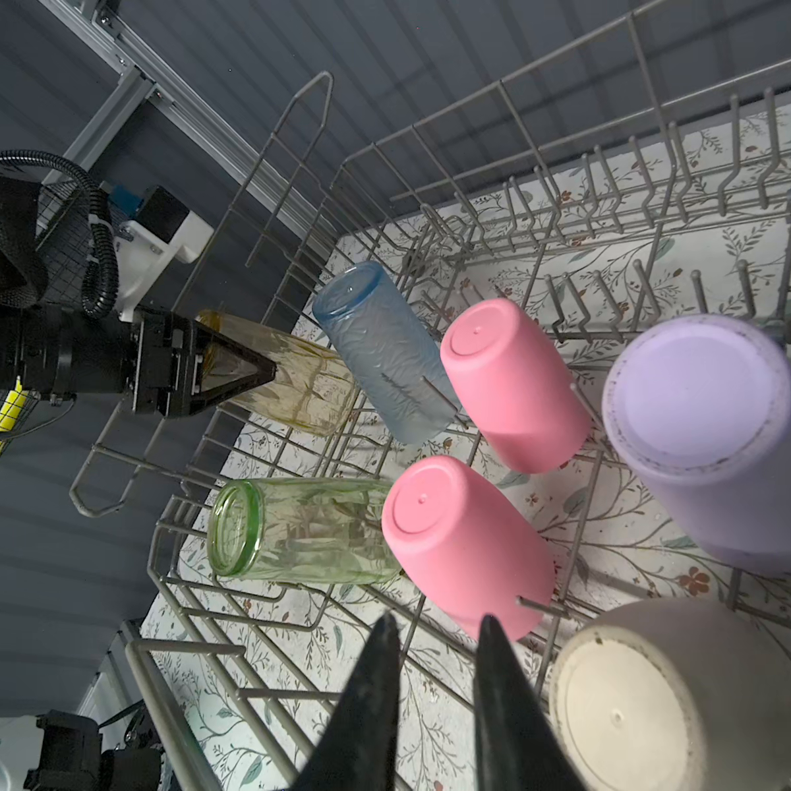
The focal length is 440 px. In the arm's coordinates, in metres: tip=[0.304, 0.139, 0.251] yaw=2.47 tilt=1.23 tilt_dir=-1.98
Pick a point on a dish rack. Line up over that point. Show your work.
Dish rack: at (633, 294)
Spot straight below the gripper: (588, 683)
Offset right in the image ≈ 0.055 m
Offset up in the image ≈ 0.284 m
Image right, in the arm's axes = (cos(yaw), sin(yaw)) = (cos(2.47), sin(2.47)) = (-0.783, 0.622)
Image up, in the arm's axes = (-sin(yaw), cos(yaw)) = (-0.622, -0.783)
Move = offset right * image right + offset up * image up = 0.055 * (-0.783, 0.622) + 0.284 * (-0.622, -0.783) = (-0.220, -0.188) m
Target = tip + move = (0.304, 0.139) + (-0.220, -0.188) = (0.084, -0.049) m
Distance to move = sqrt((-0.220)^2 + (-0.188)^2) = 0.289 m
Lined up before moving (within 0.02 m)? 0.289 >= 0.02, so no
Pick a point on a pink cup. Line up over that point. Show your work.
Pink cup: at (509, 374)
Spot straight below the gripper: (588, 683)
Offset right in the image ≈ -0.023 m
Offset up in the image ≈ 0.156 m
Image right, in the arm's axes = (cos(yaw), sin(yaw)) = (cos(2.47), sin(2.47)) = (-0.783, 0.622)
Image up, in the arm's axes = (-sin(yaw), cos(yaw)) = (-0.622, -0.783)
Move = offset right * image right + offset up * image up = -0.023 * (-0.783, 0.622) + 0.156 * (-0.622, -0.783) = (-0.079, -0.136) m
Target = tip + move = (0.304, 0.139) + (-0.079, -0.136) = (0.225, 0.003) m
Distance to move = sqrt((-0.079)^2 + (-0.136)^2) = 0.157 m
Lined up before moving (within 0.02 m)? 0.157 >= 0.02, so no
